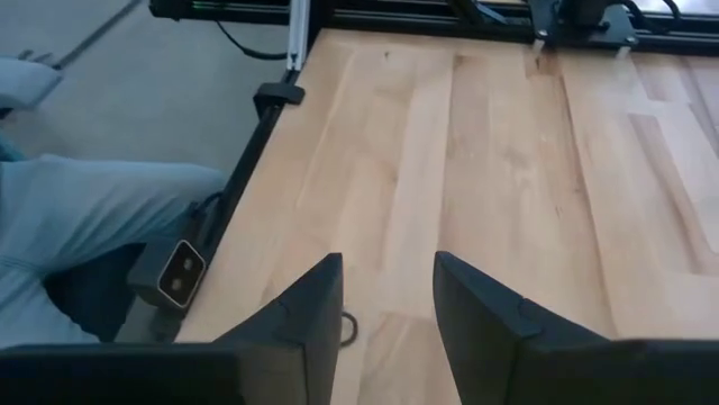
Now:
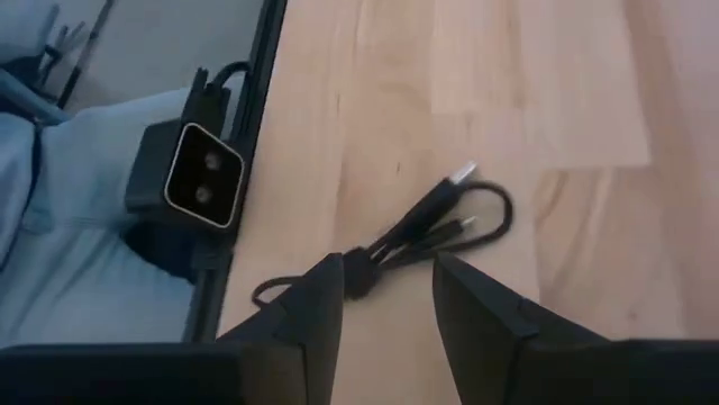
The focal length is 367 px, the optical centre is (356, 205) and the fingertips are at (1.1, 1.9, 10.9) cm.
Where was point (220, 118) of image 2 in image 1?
[196, 231]
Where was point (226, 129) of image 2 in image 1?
[197, 239]
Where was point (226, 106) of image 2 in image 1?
[202, 224]
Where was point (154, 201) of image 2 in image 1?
[149, 285]
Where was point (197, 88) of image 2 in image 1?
[188, 213]
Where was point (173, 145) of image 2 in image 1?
[169, 251]
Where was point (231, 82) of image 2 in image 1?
[209, 208]
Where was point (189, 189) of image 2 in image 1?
[169, 279]
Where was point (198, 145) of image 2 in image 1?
[183, 253]
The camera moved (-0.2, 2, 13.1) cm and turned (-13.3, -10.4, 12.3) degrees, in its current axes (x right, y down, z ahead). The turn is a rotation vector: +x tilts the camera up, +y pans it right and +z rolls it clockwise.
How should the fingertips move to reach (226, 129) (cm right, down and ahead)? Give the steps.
In image 1: (197, 239)
Lens distortion: small
Corrected for the turn = (197, 239) rotated by (13.3, 10.4, -12.3) degrees = (273, 179)
Parallax in y = 179 - 129 = 50 px
Pixels from centre = 179 - 205 = -26 px
Depth = (focal length · move down - pixels from centre · move ahead) / parallax = (367 · 2 - (-26) · 13.1) / 50 = (734 - (-340.6)) / 50 = 1074.6 / 50 = 21.5 cm
Right of the camera = (x - centre x) · depth / focal length = (226 - 356) · 21.5 / 367 = -7.6 cm
Down from the camera = (y - centre y) · depth / focal length = (129 - 205) · 21.5 / 367 = -4.5 cm
From the fingertips = (right, down, depth) - fingertips = (-7.6, -4.5, 21.5) - (1.1, 1.9, 10.9) = (-8.7, -6.4, 10.6) cm
Between the fingers? no
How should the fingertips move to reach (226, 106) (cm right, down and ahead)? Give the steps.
In image 1: (202, 224)
Lens distortion: small
Corrected for the turn = (202, 224) rotated by (13.3, 10.4, -12.3) degrees = (273, 164)
Parallax in y = 164 - 106 = 58 px
Pixels from centre = 164 - 205 = -41 px
Depth = (focal length · move down - pixels from centre · move ahead) / parallax = (367 · 2 - (-41) · 13.1) / 58 = (734 - (-537.1)) / 58 = 1271.1 / 58 = 21.9 cm
Right of the camera = (x - centre x) · depth / focal length = (226 - 356) · 21.9 / 367 = -7.8 cm
Down from the camera = (y - centre y) · depth / focal length = (106 - 205) · 21.9 / 367 = -5.9 cm
From the fingertips = (right, down, depth) - fingertips = (-7.8, -5.9, 21.9) - (1.1, 1.9, 10.9) = (-8.9, -7.8, 11.0) cm
Between the fingers? no
